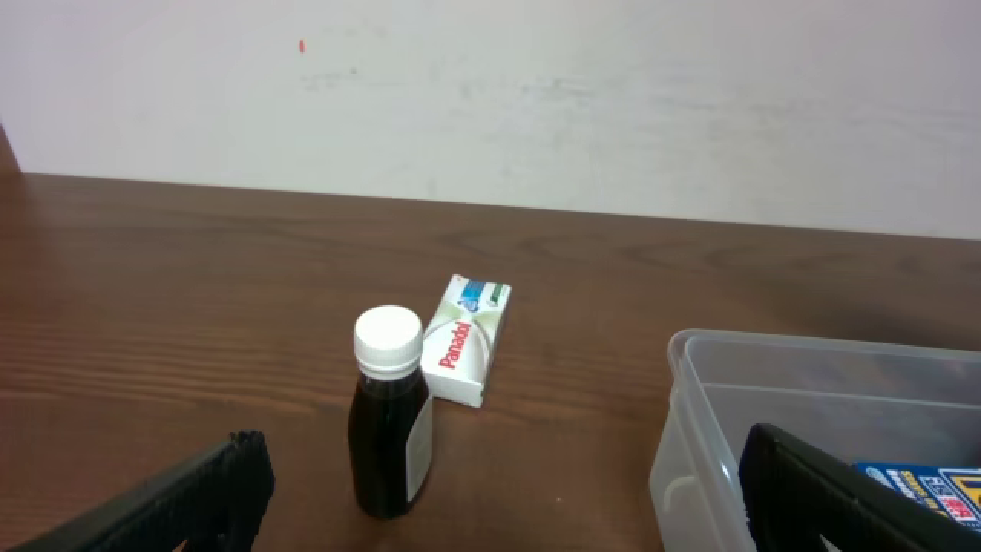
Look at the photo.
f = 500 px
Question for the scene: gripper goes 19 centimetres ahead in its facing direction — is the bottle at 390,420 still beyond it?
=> no
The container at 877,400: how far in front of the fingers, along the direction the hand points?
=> That'd be 13.9 centimetres.
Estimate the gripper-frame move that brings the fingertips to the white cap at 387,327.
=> You'd move 4.6 centimetres to the left, 4.3 centimetres down and 11.5 centimetres forward.
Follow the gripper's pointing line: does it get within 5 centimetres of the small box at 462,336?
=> no
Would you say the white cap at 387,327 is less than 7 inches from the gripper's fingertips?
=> yes
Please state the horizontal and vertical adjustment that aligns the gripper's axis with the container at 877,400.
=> The alignment correction needed for the container at 877,400 in the gripper's frame is 20.7 centimetres to the right and 10.5 centimetres down.
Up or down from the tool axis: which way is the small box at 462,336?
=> To aim directly at the small box at 462,336, the end effector must shift, in its own frame, down.
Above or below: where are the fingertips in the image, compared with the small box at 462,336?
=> In the image, the fingertips are below the small box at 462,336.
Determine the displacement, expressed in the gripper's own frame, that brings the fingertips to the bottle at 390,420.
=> Measured from the fingertips in the end effector's frame, the bottle at 390,420 lies 4.6 centimetres to the left, 8.4 centimetres down and 10.1 centimetres forward.
